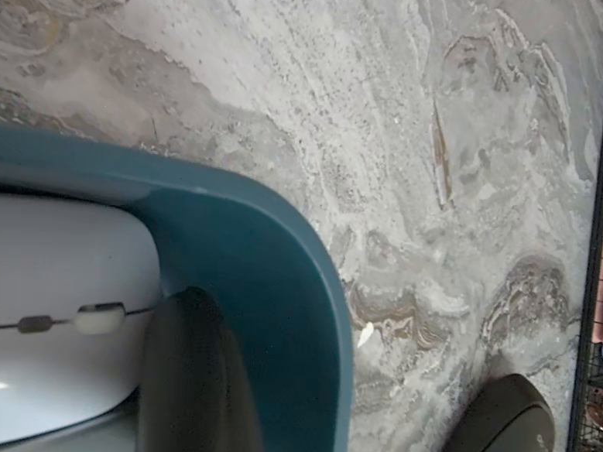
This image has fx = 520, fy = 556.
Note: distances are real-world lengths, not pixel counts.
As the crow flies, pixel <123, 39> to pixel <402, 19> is 14.2 cm.
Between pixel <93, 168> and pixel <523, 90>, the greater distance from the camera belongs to pixel <523, 90>.
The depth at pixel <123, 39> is 15.4 cm.
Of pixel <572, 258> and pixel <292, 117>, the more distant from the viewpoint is pixel <572, 258>.
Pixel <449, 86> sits 28.1 cm from the camera.
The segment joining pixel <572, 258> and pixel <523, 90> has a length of 13.2 cm.
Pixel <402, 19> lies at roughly 24.9 cm from the camera.
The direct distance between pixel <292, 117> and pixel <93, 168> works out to 12.9 cm.
